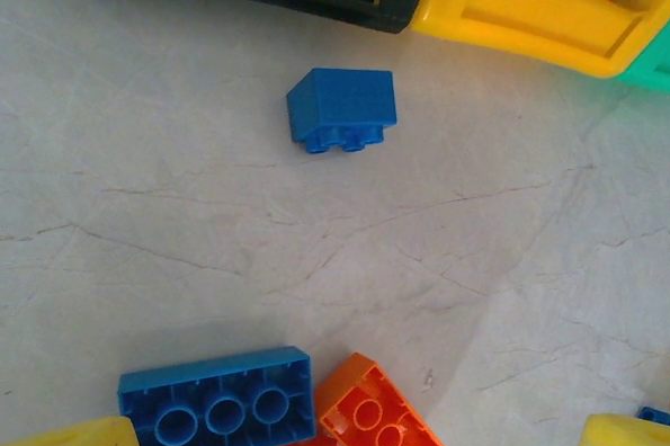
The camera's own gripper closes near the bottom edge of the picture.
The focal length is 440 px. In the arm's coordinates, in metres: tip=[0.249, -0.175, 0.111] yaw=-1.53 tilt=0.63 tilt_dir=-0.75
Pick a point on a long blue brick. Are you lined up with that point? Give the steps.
Long blue brick: pixel (216, 397)
Where the gripper would land if it went straight down: (259, 364)
Offset right in the picture ≈ -0.015 m
Offset up in the picture ≈ -0.008 m
Picture right, in the arm's axes = (cos(yaw), sin(yaw)) = (cos(-1.53), sin(-1.53)) = (0.041, -0.999)
Picture up, in the arm's axes = (-sin(yaw), cos(yaw)) = (0.999, 0.041)
Move = offset right × picture right + offset up × picture up = -0.015 × (0.041, -0.999) + (-0.008) × (0.999, 0.041) = (-0.009, 0.015) m
Target = tip + move = (0.249, -0.175) + (-0.009, 0.015) = (0.240, -0.160) m
Length of the move = √((-0.009)² + 0.015²) = 0.017 m
Lined up (within 0.02 m)? 0.017 < 0.02, so yes
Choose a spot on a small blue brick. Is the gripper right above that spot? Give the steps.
Small blue brick: pixel (340, 107)
Where the gripper would land if it went straight down: (259, 364)
Offset right in the picture ≈ 0.025 m
Offset up in the picture ≈ 0.091 m
Picture right, in the arm's axes = (cos(yaw), sin(yaw)) = (cos(-1.53), sin(-1.53)) = (0.041, -0.999)
Picture up, in the arm's axes = (-sin(yaw), cos(yaw)) = (0.999, 0.041)
Move = offset right × picture right + offset up × picture up = 0.025 × (0.041, -0.999) + 0.091 × (0.999, 0.041) = (0.092, -0.021) m
Target = tip + move = (0.249, -0.175) + (0.092, -0.021) = (0.341, -0.196) m
Length of the move = √(0.092² + (-0.021)²) = 0.094 m
Lined up (within 0.02 m)? 0.094 ≥ 0.02, so no
